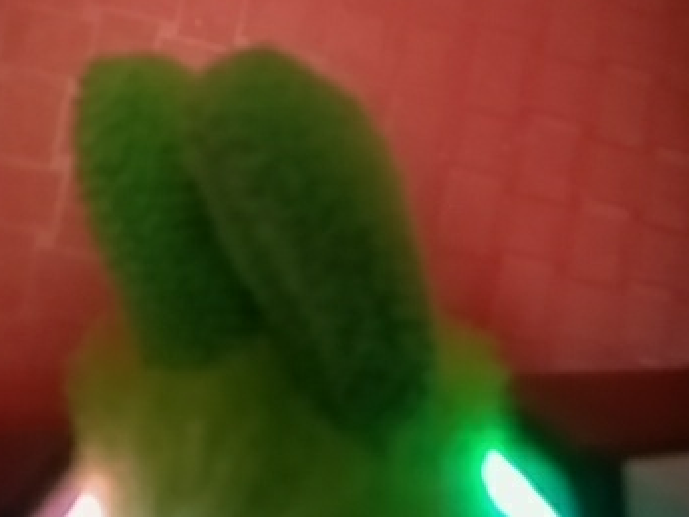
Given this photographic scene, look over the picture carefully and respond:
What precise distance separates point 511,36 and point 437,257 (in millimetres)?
26

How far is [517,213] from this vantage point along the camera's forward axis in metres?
0.08

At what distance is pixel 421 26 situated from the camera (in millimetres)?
73

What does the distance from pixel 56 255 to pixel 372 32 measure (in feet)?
0.14

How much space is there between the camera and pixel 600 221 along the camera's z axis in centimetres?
7.8

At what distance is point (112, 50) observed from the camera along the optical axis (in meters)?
0.07

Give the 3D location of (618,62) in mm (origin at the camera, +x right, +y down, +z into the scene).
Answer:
(32, -23, 78)

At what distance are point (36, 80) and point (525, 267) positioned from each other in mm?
58

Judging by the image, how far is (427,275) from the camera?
0.244ft

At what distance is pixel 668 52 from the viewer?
3.10 inches

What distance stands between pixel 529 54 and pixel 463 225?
2.1 centimetres

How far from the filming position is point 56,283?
6.8 cm

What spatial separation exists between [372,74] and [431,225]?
0.02 m

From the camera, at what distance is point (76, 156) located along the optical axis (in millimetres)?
67

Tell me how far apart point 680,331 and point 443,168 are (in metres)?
0.04

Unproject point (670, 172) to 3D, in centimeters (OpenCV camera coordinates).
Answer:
(3.9, -1.0, 8.0)

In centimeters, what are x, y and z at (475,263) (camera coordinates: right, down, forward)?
(1.5, 0.1, 7.6)

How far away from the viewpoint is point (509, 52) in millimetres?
75
